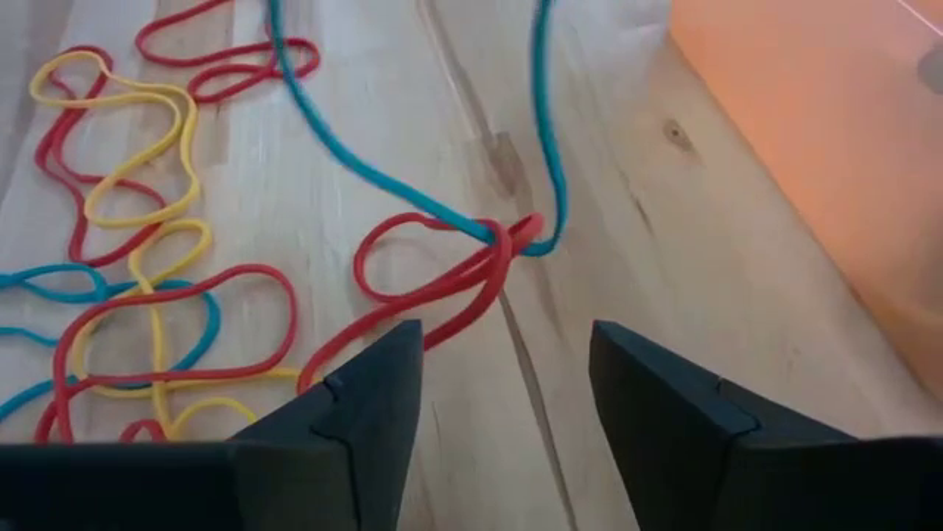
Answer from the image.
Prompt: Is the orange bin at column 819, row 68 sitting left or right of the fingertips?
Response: right

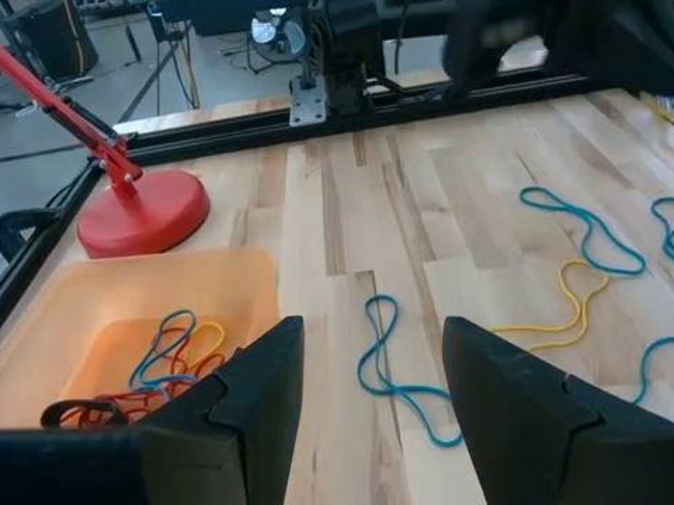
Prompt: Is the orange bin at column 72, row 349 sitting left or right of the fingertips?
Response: left

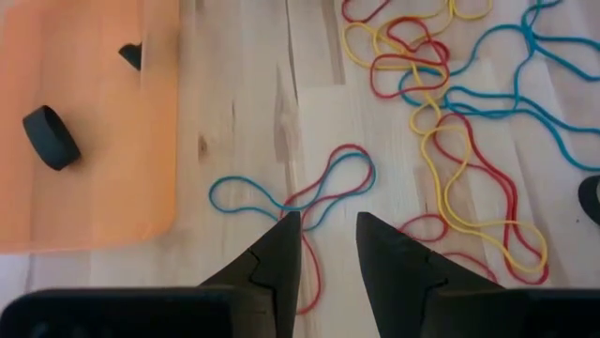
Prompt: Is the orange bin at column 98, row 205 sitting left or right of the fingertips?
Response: left

